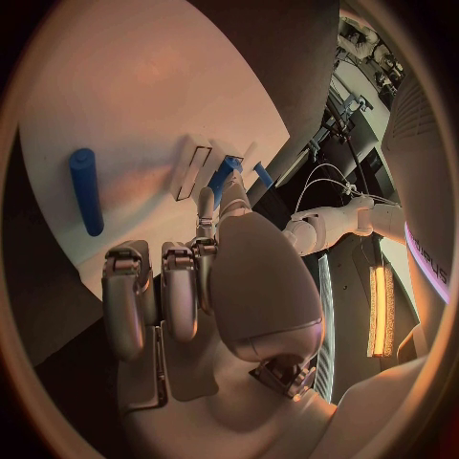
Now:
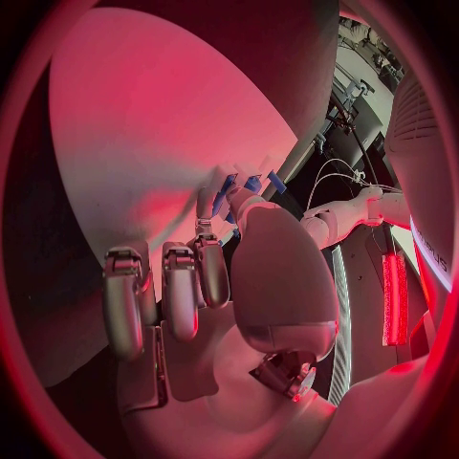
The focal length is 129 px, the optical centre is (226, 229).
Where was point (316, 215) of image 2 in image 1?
[304, 219]
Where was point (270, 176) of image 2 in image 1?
[257, 168]
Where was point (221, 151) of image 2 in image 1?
[195, 120]
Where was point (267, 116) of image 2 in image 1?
[253, 93]
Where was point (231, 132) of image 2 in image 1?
[209, 99]
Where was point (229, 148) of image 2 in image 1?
[205, 119]
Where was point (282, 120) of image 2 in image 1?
[272, 105]
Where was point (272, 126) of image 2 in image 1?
[259, 108]
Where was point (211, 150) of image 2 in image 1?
[183, 115]
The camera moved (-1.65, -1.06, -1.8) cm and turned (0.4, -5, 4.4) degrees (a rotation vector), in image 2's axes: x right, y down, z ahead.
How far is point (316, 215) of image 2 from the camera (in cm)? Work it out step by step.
Match in image 1: (304, 219)
Lens distortion: too large to triangulate
Depth ≈ 34.2 cm
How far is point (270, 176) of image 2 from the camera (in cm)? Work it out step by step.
Match in image 1: (257, 168)
Lens distortion: too large to triangulate
Depth ≈ 23.9 cm
